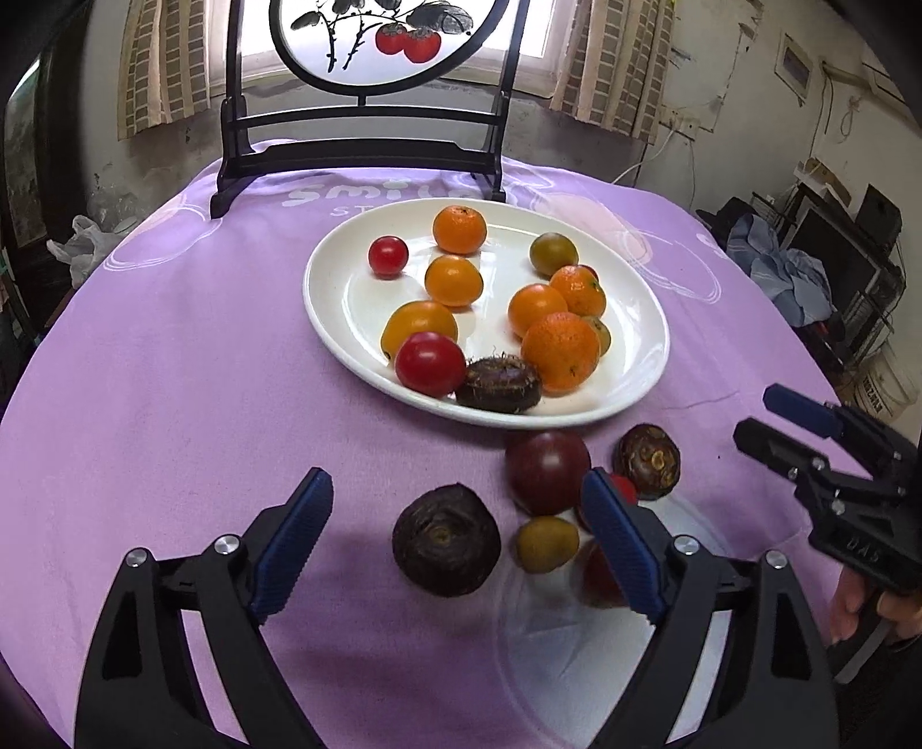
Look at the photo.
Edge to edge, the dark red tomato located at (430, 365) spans 0.032 m.
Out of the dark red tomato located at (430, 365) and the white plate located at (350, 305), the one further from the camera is the white plate.
